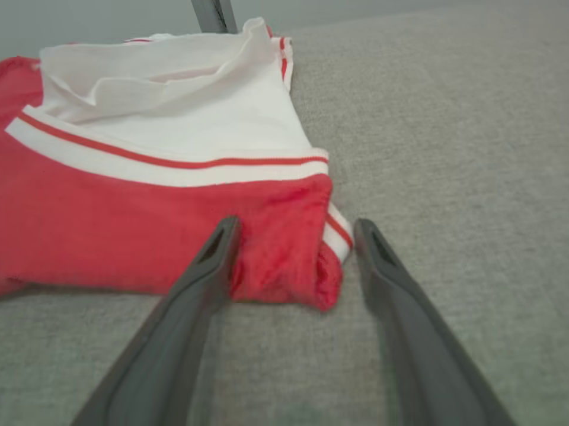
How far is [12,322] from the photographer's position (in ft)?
0.324

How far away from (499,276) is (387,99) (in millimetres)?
102

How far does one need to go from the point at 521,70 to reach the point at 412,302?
0.549 feet

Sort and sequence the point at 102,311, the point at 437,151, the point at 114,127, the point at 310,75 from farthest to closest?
the point at 310,75, the point at 114,127, the point at 437,151, the point at 102,311

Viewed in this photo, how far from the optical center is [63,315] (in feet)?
0.320

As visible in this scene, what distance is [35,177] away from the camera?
0.409ft

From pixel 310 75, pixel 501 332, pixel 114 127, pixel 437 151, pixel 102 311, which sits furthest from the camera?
pixel 310 75

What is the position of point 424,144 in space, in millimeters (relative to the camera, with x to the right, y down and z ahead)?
(61, -30, 123)

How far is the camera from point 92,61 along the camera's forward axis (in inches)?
5.73

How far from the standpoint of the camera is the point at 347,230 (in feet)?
0.330

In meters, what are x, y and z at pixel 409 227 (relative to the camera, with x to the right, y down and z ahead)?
(0.044, 0.005, 0.098)

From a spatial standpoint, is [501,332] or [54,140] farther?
[54,140]

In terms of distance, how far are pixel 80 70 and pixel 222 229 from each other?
123mm

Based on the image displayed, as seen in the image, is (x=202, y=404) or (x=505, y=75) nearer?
(x=202, y=404)

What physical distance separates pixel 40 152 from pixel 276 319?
0.131 metres

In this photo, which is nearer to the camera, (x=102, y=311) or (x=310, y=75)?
(x=102, y=311)

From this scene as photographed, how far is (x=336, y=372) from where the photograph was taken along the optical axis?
76 mm

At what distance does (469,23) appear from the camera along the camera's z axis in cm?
20.2

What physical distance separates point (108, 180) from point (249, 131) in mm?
62

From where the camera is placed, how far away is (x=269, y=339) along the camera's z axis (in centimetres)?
8.3

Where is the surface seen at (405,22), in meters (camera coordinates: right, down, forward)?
(0.097, -0.154, 0.222)

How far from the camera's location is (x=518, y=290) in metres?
0.081

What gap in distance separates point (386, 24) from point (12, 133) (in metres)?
0.253
